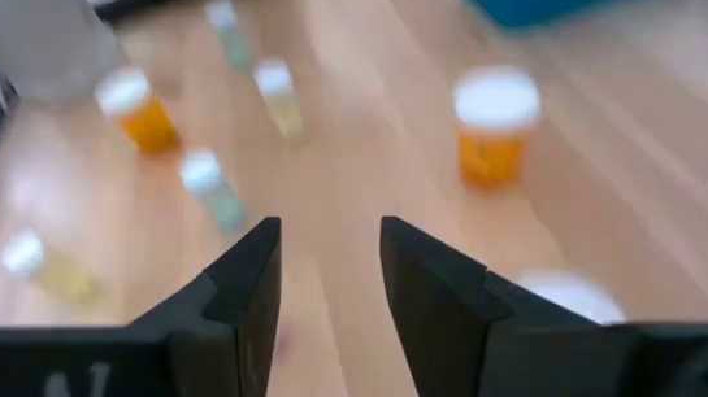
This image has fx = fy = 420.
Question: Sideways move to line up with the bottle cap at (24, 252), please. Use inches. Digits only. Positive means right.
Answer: -7.4

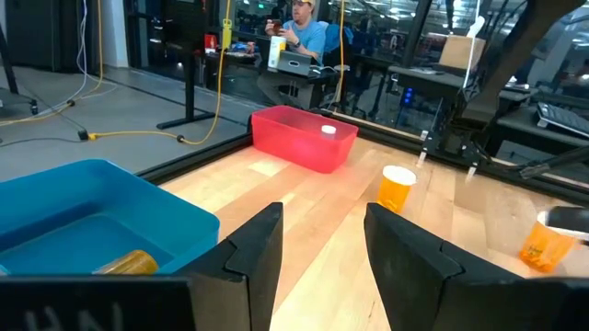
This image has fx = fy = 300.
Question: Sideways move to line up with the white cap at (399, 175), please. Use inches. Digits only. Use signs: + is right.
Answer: 5.3

